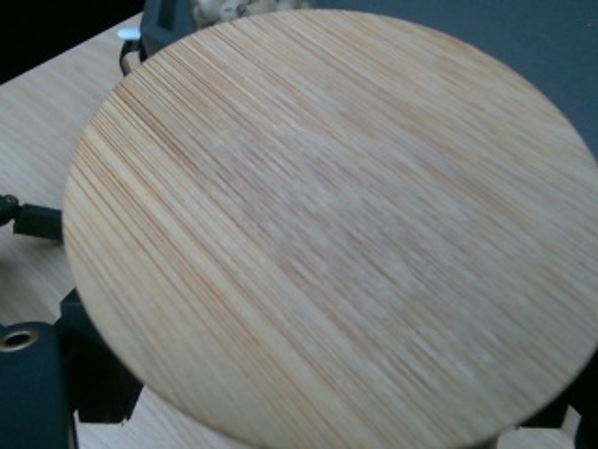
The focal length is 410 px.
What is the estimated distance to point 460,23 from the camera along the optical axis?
240 mm

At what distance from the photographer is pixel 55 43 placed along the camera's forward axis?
0.580 m

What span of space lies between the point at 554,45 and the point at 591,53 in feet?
0.057

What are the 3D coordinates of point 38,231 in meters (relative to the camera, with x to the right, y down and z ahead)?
(-0.179, 0.004, 0.265)

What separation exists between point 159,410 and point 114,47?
1.315 feet

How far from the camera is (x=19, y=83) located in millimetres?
403

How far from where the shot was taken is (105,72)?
1.368 ft

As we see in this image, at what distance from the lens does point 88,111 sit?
37.7 centimetres

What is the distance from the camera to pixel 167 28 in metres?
0.213

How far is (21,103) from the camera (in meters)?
0.384

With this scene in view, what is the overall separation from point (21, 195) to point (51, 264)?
8.1 cm

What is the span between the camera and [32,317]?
0.829 feet

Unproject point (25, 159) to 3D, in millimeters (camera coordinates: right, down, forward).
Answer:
(-240, -57, 337)

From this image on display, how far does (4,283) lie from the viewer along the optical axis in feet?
0.872

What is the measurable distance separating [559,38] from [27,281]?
14.15 inches

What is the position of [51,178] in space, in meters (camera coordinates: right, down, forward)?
(-0.208, -0.039, 0.326)
